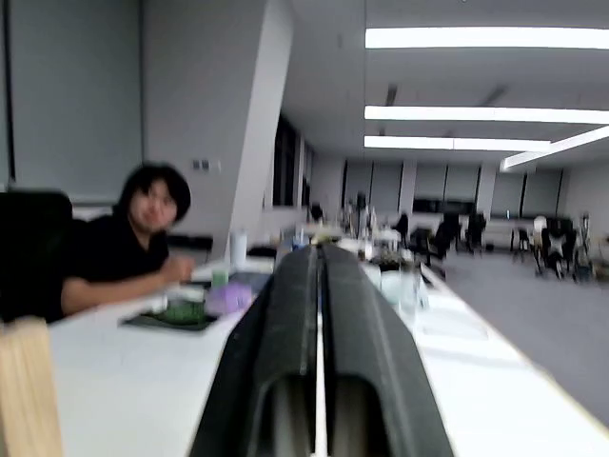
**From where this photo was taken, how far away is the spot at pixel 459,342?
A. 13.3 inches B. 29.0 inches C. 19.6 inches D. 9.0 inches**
B

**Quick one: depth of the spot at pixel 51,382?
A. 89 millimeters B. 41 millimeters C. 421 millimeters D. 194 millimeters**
D

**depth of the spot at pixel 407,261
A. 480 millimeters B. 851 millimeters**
B

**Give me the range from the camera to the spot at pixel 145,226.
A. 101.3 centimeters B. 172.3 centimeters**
A

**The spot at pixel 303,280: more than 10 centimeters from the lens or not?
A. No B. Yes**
A

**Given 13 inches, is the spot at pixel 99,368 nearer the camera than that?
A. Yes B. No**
B

